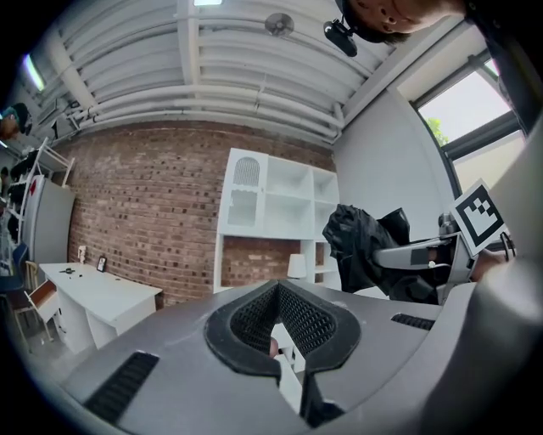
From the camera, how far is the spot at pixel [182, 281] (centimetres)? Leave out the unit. 88.6
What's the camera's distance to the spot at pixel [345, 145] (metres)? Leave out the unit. 1.405
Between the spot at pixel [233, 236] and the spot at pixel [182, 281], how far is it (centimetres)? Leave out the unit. 60.0
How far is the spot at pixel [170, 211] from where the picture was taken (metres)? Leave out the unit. 0.957
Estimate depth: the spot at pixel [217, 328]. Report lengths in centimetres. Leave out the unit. 4.4
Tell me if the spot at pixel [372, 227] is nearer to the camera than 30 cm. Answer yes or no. yes
